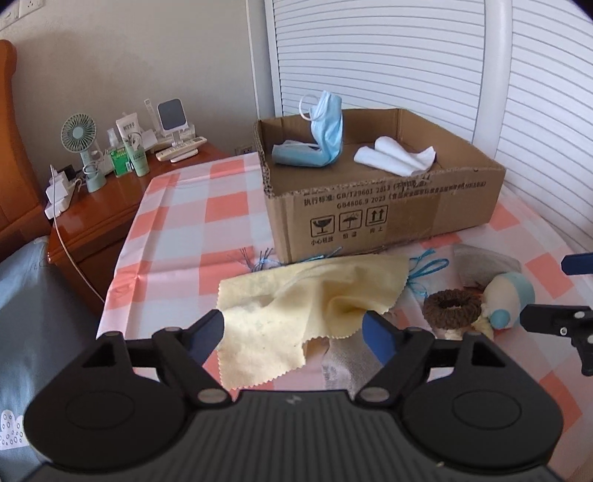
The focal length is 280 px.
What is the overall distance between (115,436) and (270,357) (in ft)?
0.50

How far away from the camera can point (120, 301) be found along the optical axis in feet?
0.77

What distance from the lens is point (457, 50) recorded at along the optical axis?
0.35 meters

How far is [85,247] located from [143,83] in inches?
22.27

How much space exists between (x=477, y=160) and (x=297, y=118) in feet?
0.88

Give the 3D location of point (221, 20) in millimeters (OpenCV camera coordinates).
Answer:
(-243, -773, 668)

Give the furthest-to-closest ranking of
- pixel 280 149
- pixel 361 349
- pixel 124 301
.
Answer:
pixel 280 149 → pixel 124 301 → pixel 361 349

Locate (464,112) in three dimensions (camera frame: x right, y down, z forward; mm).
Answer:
(339, -271, 419)

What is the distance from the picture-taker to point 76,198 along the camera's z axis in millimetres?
556

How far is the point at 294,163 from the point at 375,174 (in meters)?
0.11

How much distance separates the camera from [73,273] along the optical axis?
17.60 inches

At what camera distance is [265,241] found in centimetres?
28.6

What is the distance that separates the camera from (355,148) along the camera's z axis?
41.8cm

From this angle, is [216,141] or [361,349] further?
[216,141]

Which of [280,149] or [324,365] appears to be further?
[280,149]

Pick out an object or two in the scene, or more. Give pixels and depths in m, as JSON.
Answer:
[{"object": "yellow cloth", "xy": [315, 293], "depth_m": 0.180}, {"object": "cardboard box", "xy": [371, 211], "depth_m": 0.223}]

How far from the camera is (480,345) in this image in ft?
0.25

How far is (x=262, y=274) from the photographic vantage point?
9.48 inches
